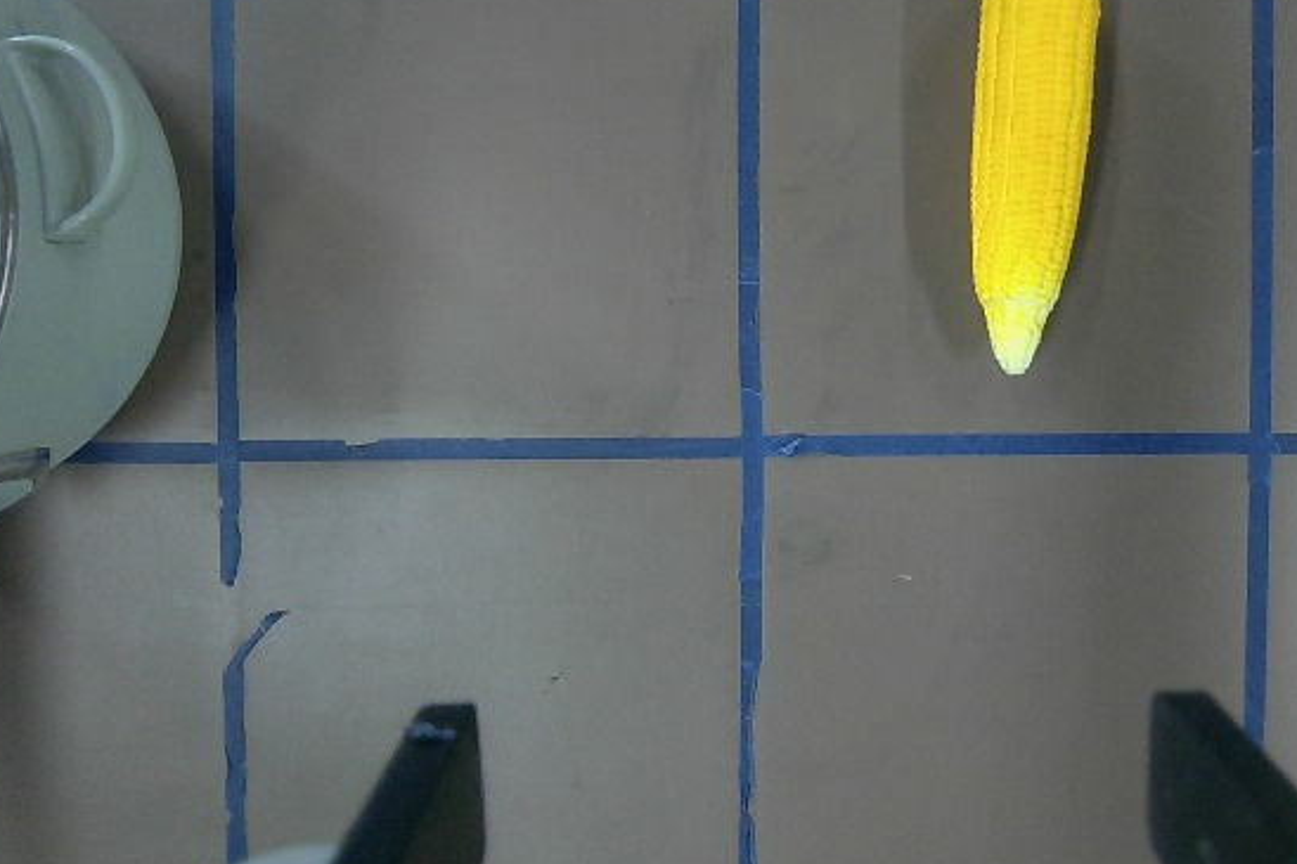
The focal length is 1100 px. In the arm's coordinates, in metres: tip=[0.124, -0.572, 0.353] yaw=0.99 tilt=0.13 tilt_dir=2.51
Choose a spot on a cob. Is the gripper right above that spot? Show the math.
Cob: at (1040, 5)
Where the gripper would land: (756, 469)
Error right in the image ≈ 0.122 m
Error up in the image ≈ 0.196 m
Image right, in the arm's axes = (cos(yaw), sin(yaw)) = (cos(0.99), sin(0.99)) = (0.549, 0.836)
Image up, in the arm's axes = (-sin(yaw), cos(yaw)) = (-0.836, 0.549)
Move = error right × image right + error up × image up = 0.122 × (0.549, 0.836) + 0.196 × (-0.836, 0.549) = (-0.097, 0.210) m
Target = tip + move = (0.124, -0.572) + (-0.097, 0.210) = (0.027, -0.362) m
Length of the move = √((-0.097)² + 0.210²) = 0.231 m
Lined up (within 0.02 m)? 0.231 ≥ 0.02, so no
